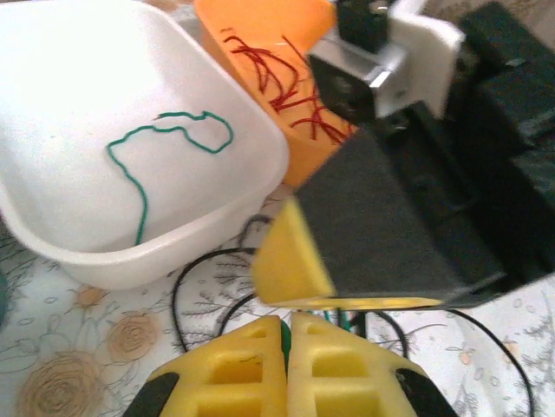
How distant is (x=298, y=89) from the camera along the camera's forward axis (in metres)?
0.374

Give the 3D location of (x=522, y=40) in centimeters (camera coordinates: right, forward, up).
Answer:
(5.8, 8.0, 4.0)

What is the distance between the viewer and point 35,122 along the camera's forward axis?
0.270 m

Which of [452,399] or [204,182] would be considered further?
[204,182]

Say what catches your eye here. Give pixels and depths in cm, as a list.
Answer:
- orange bin (261, 21): 38.6 cm

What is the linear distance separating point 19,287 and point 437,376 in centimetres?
27.1

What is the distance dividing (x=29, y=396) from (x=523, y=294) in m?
0.350

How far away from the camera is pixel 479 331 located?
0.822 feet

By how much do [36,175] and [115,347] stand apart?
0.140m

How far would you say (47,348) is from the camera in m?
0.186

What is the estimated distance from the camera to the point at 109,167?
0.860 feet

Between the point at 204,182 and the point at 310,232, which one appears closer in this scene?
the point at 310,232

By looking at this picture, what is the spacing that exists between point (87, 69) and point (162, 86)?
6.8cm

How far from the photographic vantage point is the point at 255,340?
0.249 ft

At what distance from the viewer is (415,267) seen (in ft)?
0.283

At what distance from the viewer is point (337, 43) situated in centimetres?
14.0

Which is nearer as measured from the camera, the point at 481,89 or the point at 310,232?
the point at 481,89

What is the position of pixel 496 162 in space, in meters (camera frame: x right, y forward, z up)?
(0.052, 0.081, 0.011)
